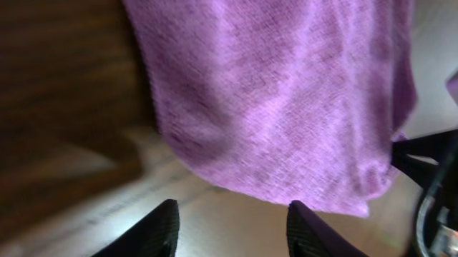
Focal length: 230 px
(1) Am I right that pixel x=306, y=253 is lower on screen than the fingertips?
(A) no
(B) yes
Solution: B
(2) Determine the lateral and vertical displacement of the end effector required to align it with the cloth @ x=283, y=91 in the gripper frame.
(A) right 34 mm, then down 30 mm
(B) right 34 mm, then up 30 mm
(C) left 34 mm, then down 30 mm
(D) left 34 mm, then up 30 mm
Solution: B
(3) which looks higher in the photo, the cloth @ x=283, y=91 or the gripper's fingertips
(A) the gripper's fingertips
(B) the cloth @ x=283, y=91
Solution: B
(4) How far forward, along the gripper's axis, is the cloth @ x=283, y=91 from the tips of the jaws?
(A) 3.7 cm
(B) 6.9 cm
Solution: B
